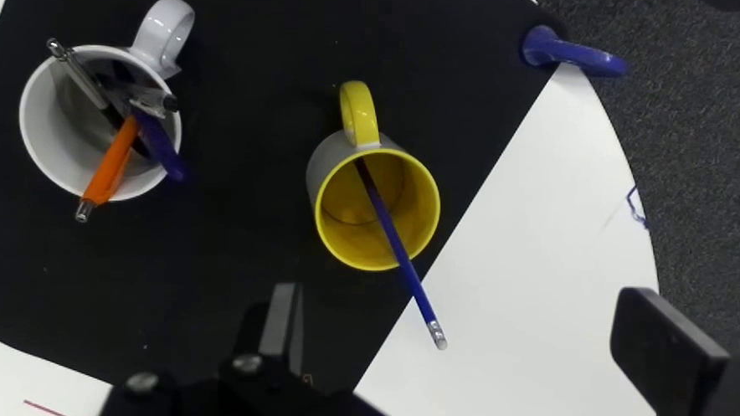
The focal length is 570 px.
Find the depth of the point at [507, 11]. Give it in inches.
17.5 in

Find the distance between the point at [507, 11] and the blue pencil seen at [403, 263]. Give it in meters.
0.213 m

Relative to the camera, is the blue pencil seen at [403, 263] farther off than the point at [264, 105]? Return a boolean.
false

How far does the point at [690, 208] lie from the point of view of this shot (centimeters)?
139.2 cm

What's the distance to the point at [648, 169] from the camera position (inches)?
52.9 in

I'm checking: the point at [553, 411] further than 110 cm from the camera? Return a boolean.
false

